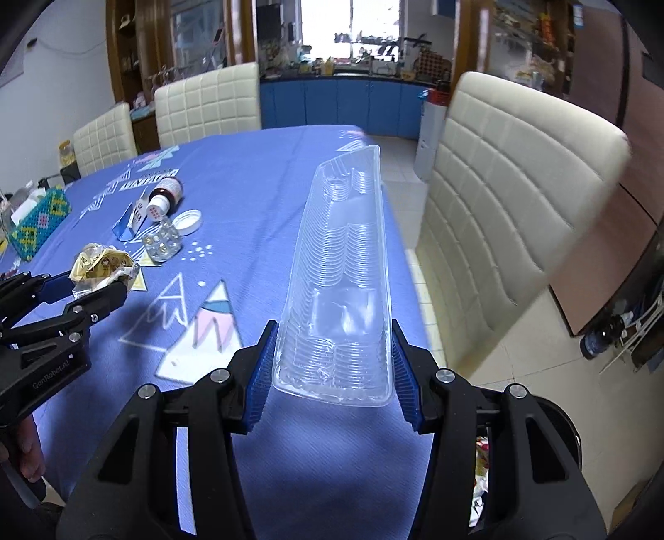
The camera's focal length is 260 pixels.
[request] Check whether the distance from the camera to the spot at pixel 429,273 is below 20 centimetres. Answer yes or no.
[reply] No
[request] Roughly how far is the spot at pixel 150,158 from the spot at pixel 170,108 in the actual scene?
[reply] 26.7 centimetres
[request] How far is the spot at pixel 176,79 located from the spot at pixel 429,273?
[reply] 199.9 centimetres
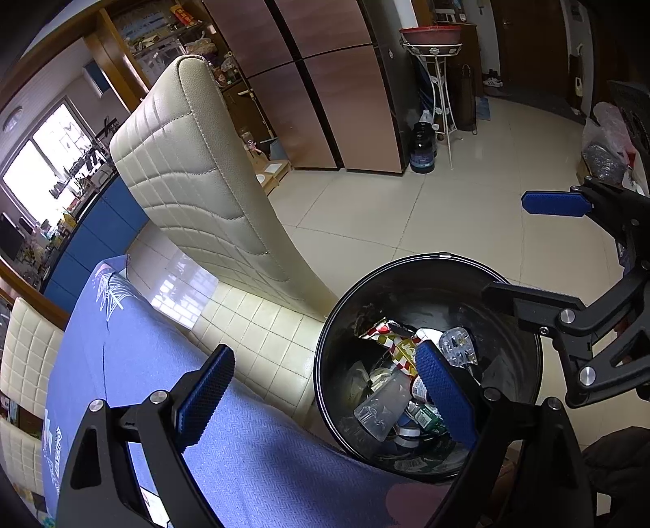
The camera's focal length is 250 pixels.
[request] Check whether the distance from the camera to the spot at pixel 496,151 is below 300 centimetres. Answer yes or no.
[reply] Yes
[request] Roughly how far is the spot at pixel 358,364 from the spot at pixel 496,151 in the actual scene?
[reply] 176.2 centimetres
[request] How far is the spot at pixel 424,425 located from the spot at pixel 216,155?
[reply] 43.4 centimetres
